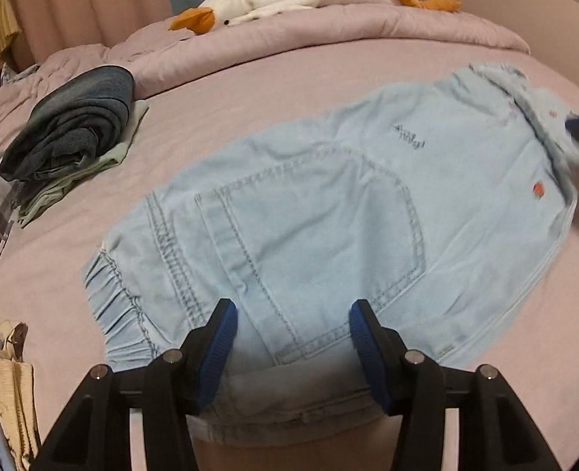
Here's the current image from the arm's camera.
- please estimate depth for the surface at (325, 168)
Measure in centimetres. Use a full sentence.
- Along the camera's viewing axis, the surface at (325, 168) is 16.5 centimetres out.
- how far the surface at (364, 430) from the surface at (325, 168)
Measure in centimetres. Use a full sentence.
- distance from the surface at (364, 430) to the surface at (325, 168) is roughly 14.9 centimetres
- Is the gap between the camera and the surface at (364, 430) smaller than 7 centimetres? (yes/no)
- no
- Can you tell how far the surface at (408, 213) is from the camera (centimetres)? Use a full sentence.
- The surface at (408, 213) lies at roughly 14.1 centimetres from the camera.
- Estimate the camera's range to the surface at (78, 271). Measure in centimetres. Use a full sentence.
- In this image, the depth of the surface at (78, 271) is roughly 15.1 centimetres.
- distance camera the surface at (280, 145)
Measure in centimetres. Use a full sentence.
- The surface at (280, 145) lies at roughly 18.6 centimetres from the camera.
